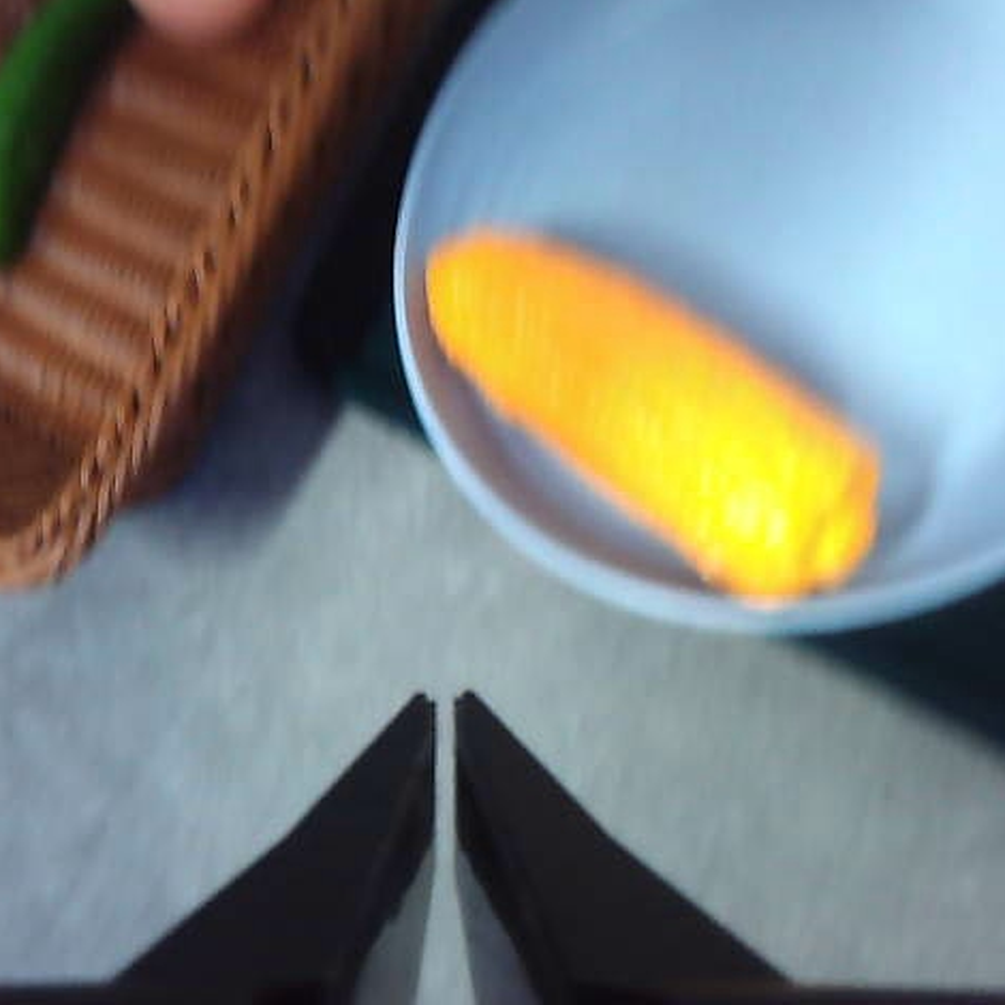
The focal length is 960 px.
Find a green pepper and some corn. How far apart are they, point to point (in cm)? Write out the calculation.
Green pepper: pixel (11, 144), depth ≈ 34.5 cm
Corn: pixel (657, 411), depth ≈ 22.0 cm
Gap in the image plane ≈ 22.7 cm
Depth gap = 34.5 - 22.0 = 12.5 cm
Straight-line distance = √(gap in the image plane² + depth gap²) = √(22.7² + 12.5²) = 25.9 cm
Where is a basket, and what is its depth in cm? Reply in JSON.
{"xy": [167, 385], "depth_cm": 26.5}
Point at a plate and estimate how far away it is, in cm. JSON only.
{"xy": [937, 172], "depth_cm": 24.9}
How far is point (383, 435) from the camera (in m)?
0.30
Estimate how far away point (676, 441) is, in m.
0.22
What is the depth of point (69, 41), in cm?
35.0
